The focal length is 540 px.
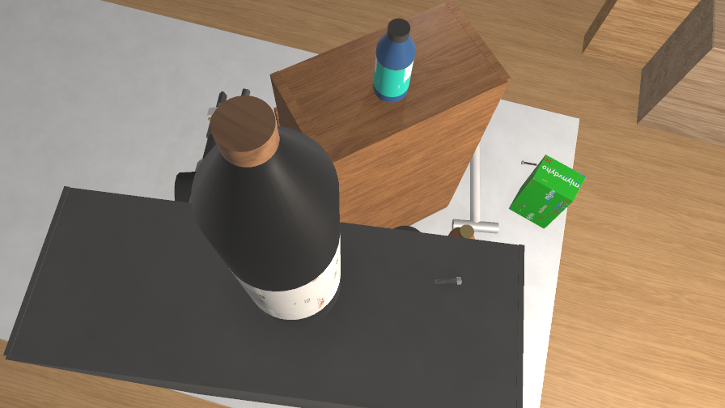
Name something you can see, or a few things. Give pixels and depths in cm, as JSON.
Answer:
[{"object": "hammer", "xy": [476, 201], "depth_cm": 133.5}, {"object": "box", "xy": [547, 192], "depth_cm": 119.8}, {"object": "bottle", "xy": [271, 211], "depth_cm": 28.5}]

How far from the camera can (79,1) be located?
5.095ft

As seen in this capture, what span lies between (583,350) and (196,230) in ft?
5.586

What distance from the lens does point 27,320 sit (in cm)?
51.6

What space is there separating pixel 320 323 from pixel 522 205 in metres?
0.897

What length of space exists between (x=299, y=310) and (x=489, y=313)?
0.645 ft

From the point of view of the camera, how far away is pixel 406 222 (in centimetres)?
128.8

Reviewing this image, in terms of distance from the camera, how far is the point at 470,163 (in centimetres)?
138.4

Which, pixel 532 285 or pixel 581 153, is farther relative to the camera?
pixel 581 153

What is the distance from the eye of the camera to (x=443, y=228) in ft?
4.372

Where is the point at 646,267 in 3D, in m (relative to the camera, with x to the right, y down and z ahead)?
(1.053, 0.236, 2.008)

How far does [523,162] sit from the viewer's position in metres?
1.398

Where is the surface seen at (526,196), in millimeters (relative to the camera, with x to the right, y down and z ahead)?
(382, -18, 1262)

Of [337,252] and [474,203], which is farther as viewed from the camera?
[474,203]

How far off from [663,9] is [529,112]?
100.3 cm

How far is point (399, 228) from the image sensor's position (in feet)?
4.192

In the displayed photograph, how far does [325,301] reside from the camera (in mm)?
475

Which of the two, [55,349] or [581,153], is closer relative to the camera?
[55,349]
